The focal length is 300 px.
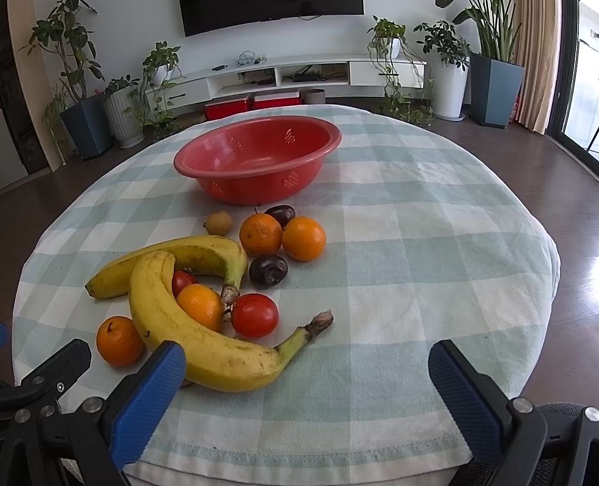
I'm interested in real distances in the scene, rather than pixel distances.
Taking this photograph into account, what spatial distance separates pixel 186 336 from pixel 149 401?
0.080m

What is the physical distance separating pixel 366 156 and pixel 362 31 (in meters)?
2.014

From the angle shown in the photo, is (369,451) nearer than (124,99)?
Yes

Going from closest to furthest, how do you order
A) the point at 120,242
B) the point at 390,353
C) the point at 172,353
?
the point at 172,353
the point at 390,353
the point at 120,242

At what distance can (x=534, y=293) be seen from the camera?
0.637ft

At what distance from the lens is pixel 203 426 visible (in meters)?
0.149

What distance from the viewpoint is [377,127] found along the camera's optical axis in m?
0.482

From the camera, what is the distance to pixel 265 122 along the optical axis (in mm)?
394

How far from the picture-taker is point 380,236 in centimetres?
26.7

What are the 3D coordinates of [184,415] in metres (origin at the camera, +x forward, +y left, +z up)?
(0.154, 0.074, -0.108)

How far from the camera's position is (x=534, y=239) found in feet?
0.787

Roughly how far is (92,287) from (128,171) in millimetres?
299

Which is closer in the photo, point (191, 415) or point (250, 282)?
point (191, 415)

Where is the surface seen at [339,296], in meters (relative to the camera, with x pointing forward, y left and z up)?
(0.222, -0.030, -0.041)

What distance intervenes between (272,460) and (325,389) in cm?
5.5

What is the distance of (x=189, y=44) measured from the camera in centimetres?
178.7

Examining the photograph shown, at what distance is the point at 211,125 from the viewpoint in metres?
0.578

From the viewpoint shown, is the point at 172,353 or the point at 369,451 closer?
the point at 172,353

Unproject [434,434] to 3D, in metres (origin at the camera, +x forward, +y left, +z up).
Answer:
(0.128, -0.077, -0.108)

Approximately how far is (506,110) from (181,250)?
2.387 meters

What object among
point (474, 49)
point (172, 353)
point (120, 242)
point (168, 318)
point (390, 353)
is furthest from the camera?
point (474, 49)

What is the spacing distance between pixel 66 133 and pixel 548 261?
3.275 meters

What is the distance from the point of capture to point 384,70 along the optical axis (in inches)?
64.95
